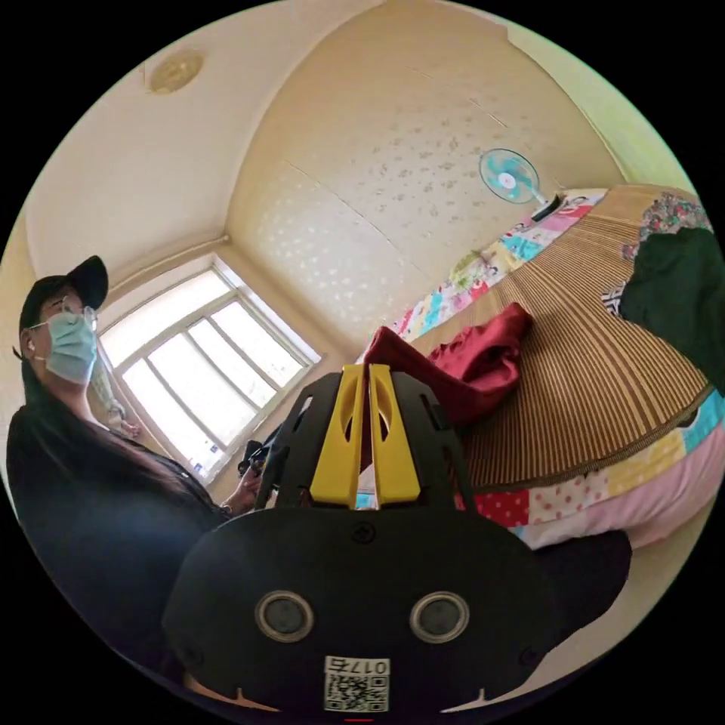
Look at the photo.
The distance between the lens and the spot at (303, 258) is 2153 millimeters.
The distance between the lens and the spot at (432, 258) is 1667 millimeters.
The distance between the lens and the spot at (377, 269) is 1949 millimeters.
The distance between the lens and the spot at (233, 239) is 2310 millimeters.
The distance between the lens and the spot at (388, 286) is 2014 millimeters.
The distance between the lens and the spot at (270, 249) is 2214 millimeters.
